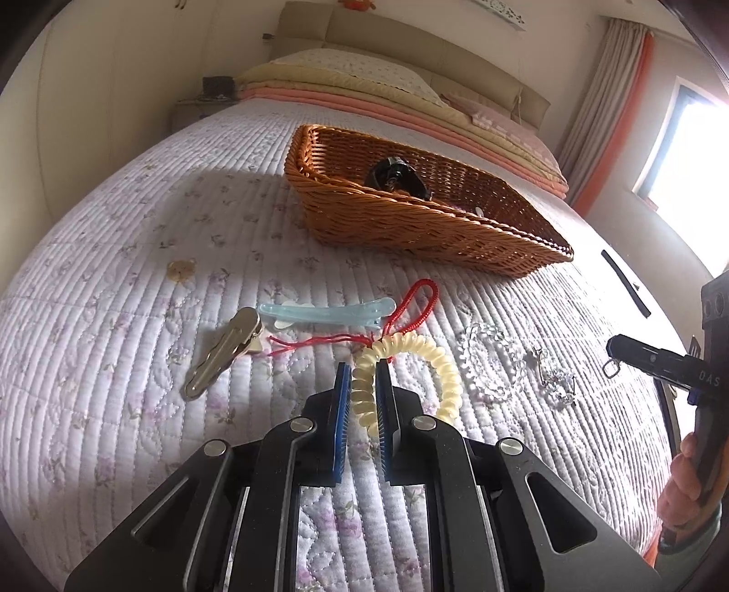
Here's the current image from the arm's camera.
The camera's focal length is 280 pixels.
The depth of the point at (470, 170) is 13.0 in.
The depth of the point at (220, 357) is 4.8 in.
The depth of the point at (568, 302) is 11.6 in.
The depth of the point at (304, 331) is 6.1 in.
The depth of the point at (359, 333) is 6.4 in.
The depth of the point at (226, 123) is 17.1 in.
